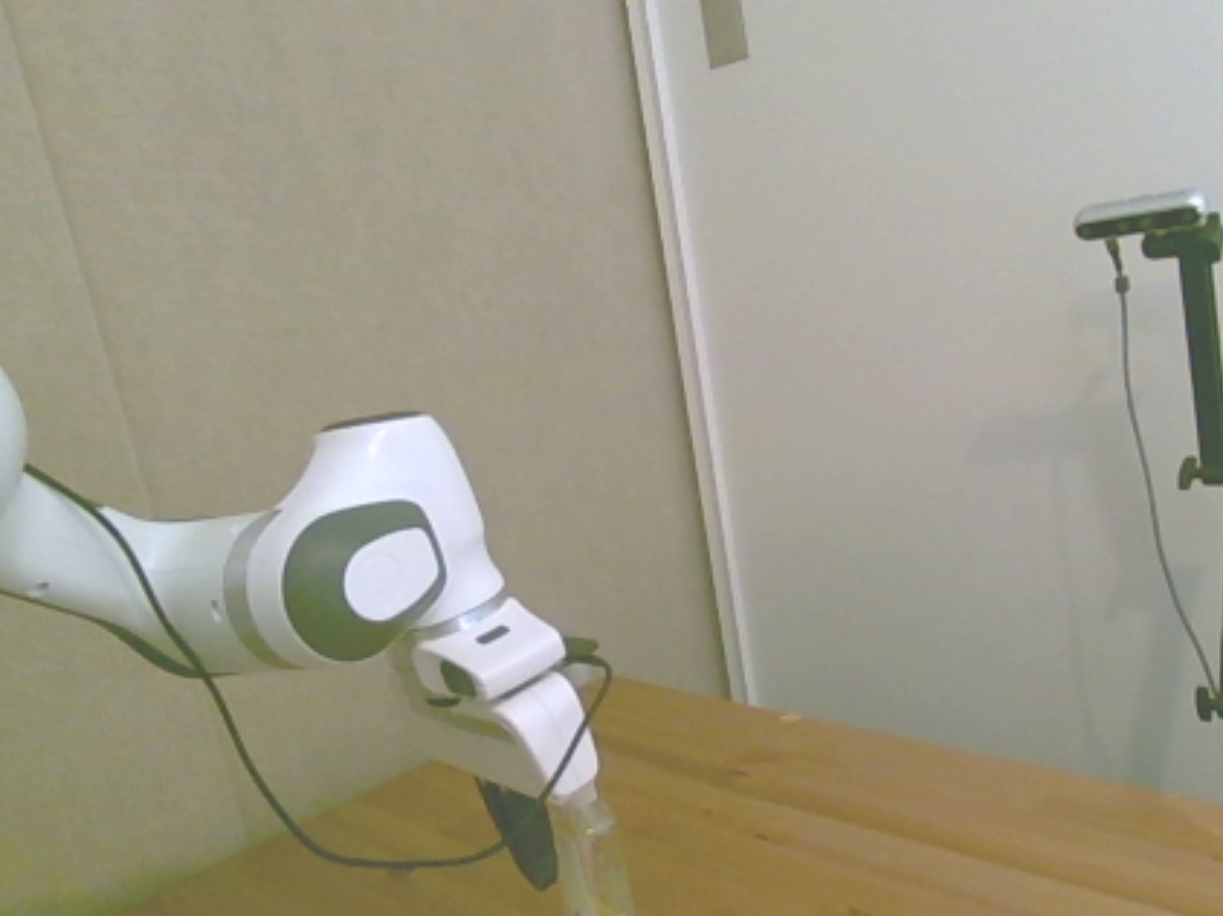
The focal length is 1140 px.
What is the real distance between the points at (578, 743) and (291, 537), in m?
0.212
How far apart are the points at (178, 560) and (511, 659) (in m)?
0.196
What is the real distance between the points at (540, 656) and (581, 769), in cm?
7.6
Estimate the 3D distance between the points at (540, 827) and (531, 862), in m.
0.025
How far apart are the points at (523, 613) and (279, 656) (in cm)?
15.6
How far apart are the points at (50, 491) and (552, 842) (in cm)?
38.5
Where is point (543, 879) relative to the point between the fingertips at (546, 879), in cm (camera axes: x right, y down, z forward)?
0.0, -0.4, -1.2
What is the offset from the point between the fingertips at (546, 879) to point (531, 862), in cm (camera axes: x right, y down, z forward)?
-0.5, -1.9, -2.3
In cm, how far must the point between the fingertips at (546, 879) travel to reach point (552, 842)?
3.4
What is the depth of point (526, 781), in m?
0.730
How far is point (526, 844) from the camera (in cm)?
79.2
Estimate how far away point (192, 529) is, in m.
0.675
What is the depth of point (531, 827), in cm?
79.1
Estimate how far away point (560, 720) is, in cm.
70.9
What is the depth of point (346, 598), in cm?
62.2
